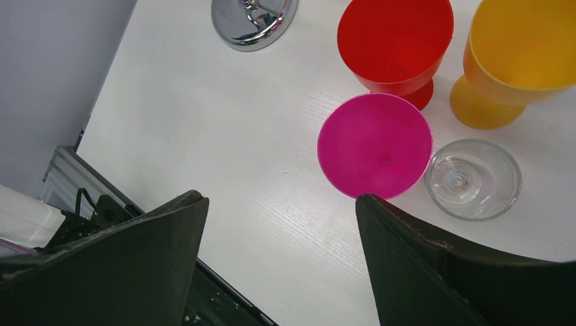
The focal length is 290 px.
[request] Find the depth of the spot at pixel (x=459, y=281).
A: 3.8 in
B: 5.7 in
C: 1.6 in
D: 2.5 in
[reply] D: 2.5 in
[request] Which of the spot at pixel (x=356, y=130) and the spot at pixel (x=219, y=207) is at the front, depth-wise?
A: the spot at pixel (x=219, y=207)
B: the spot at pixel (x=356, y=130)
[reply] B: the spot at pixel (x=356, y=130)
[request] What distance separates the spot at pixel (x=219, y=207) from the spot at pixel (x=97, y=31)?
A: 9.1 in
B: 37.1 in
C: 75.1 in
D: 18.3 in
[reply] D: 18.3 in
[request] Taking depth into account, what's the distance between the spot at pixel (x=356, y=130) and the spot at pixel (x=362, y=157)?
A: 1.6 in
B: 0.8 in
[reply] A: 1.6 in
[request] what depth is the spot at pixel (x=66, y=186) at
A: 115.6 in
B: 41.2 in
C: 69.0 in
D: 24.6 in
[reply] D: 24.6 in
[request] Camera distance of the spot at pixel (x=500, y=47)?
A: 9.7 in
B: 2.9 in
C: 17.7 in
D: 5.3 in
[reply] A: 9.7 in
